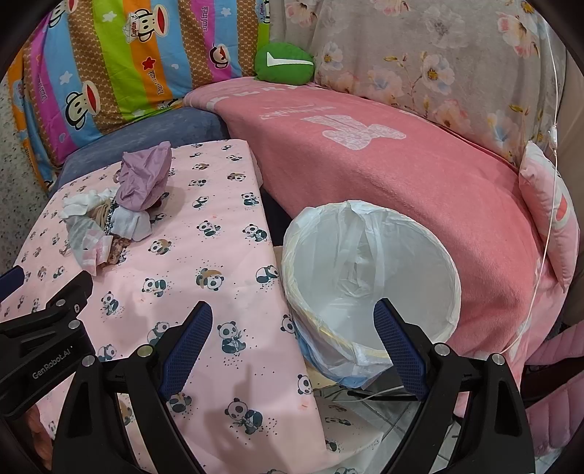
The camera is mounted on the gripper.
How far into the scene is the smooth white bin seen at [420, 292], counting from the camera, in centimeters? 33.6 cm.
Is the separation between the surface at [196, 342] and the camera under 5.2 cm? No.
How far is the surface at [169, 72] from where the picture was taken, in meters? 0.711 m.
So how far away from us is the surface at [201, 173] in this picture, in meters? 0.415 m.
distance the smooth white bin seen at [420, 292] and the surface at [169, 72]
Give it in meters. 1.267 m.
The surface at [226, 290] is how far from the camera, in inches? 9.7 in.
